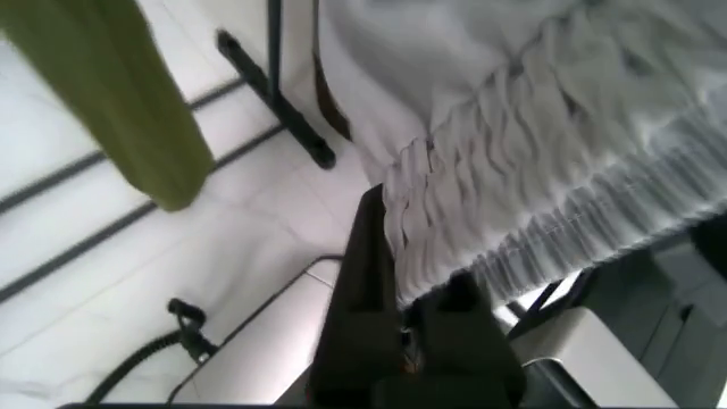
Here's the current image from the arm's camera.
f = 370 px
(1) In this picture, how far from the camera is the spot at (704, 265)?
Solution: 303mm
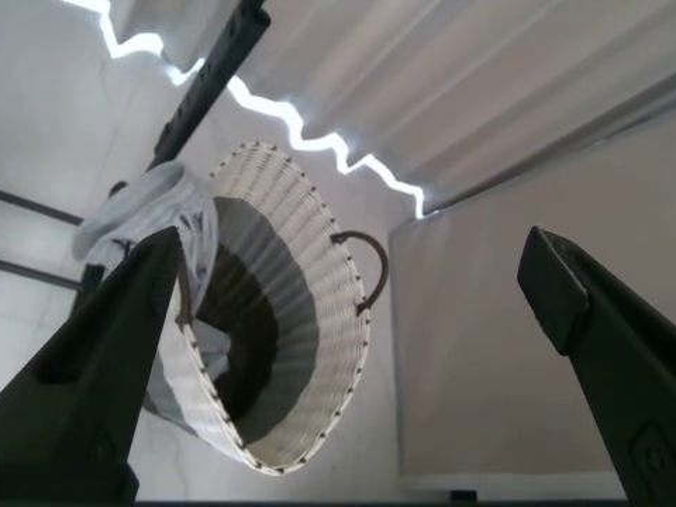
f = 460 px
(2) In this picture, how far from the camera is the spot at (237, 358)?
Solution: 1046mm
